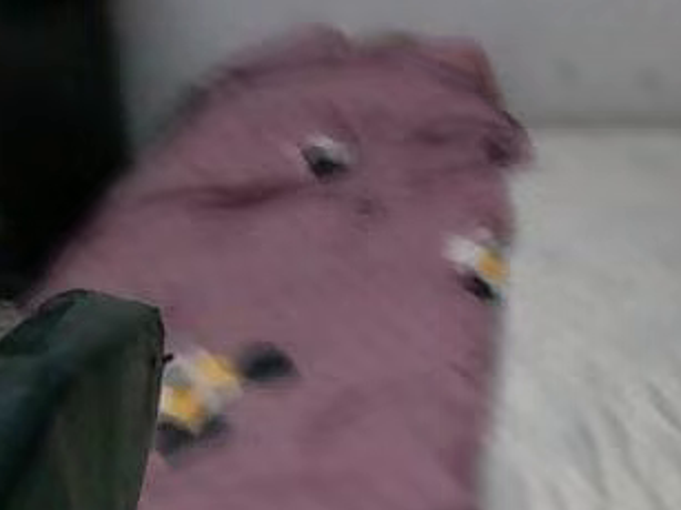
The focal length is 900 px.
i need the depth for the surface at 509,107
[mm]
1265 millimeters
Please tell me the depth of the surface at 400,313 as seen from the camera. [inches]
30.5 inches
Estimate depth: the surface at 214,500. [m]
0.588 meters
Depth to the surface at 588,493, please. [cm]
58.1 centimeters
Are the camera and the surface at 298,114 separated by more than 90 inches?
No
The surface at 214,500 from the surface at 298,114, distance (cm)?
62.1 centimeters
